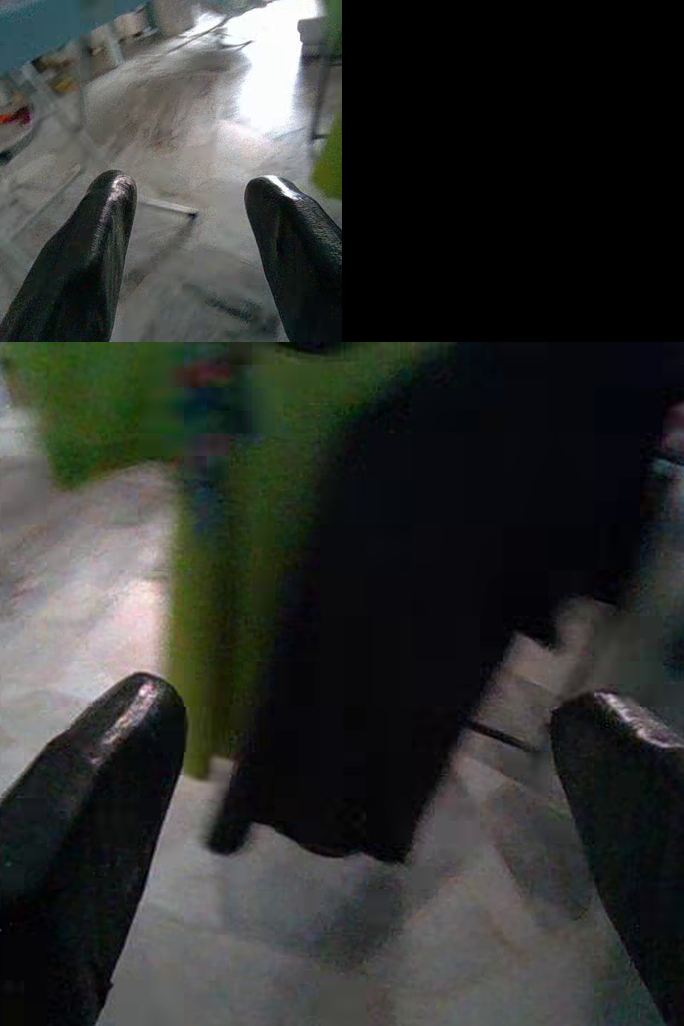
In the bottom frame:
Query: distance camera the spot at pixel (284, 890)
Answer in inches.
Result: 33.1 inches
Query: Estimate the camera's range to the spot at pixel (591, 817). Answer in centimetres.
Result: 9.1 centimetres
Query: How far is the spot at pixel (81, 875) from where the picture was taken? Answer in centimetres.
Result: 6.3 centimetres
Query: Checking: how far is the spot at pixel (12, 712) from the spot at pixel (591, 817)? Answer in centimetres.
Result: 105.0 centimetres
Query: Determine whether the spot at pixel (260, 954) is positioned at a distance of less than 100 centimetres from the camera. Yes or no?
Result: yes
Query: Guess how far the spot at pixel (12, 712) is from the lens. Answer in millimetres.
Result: 954 millimetres
